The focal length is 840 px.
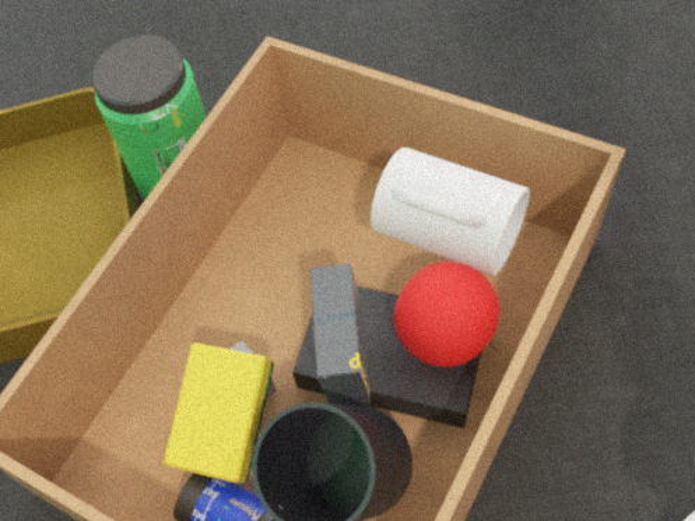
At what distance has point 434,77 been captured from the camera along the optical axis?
32.65 inches

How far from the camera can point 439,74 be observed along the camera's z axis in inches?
32.70

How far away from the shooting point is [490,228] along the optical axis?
58.0 centimetres

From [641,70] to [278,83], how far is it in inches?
13.41

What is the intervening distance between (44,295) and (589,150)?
1.537ft

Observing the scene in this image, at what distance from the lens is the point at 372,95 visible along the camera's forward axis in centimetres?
69.3

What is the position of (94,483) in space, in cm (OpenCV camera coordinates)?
(-19.7, 17.4, 63.6)

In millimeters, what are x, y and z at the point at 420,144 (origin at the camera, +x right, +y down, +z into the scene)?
(60, -97, 716)

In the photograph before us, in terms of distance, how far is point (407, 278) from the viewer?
711mm

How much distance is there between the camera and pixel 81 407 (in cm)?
64.0

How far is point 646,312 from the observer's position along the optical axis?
0.68 metres

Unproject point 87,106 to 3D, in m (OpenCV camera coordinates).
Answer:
(-0.254, -0.150, 0.808)

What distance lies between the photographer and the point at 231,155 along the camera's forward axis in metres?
0.71

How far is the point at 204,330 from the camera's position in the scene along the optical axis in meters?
0.70

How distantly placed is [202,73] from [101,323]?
0.34m

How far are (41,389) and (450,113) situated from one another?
0.37 m
